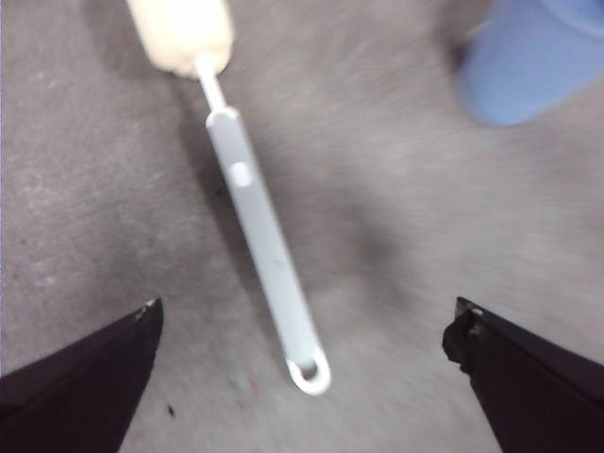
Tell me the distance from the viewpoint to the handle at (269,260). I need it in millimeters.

~239 mm

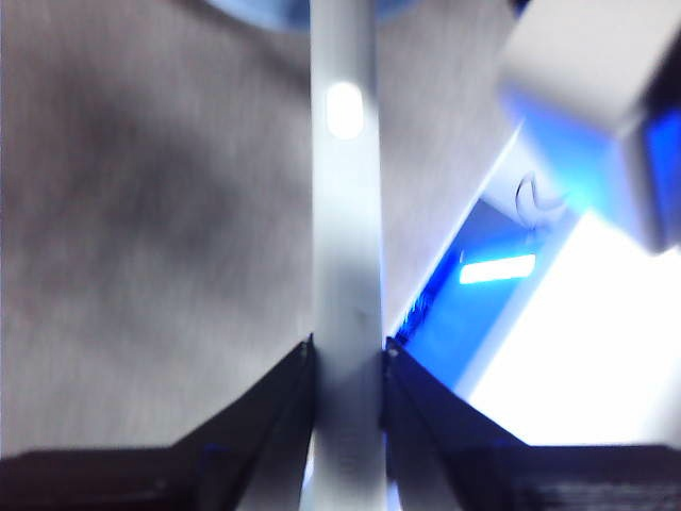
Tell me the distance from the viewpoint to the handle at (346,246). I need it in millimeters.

~114 mm

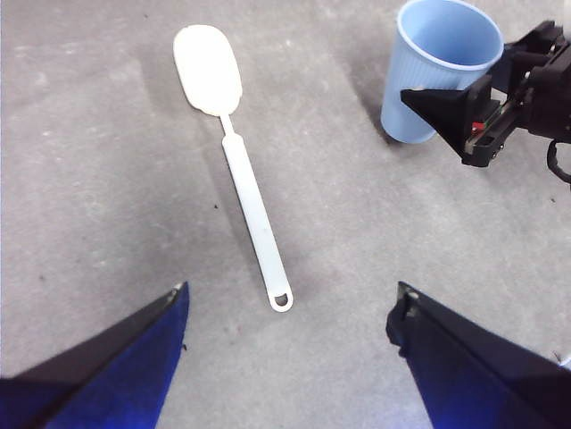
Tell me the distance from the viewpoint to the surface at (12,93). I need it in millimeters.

~383 mm

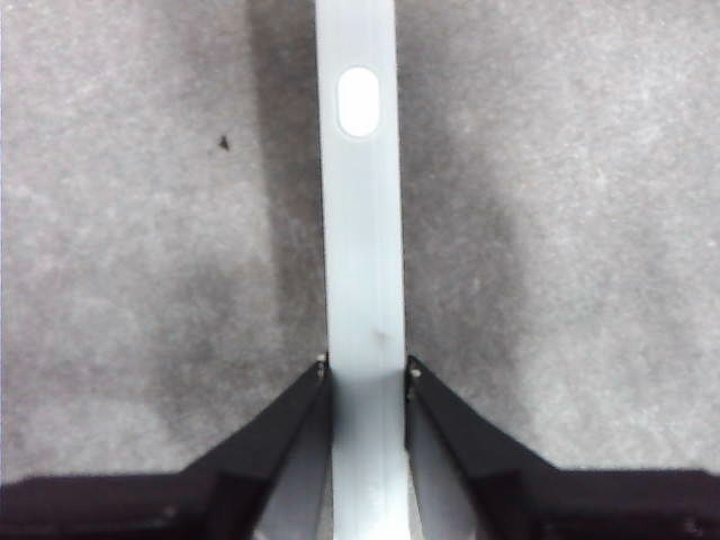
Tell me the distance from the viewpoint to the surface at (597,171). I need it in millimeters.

~143 mm

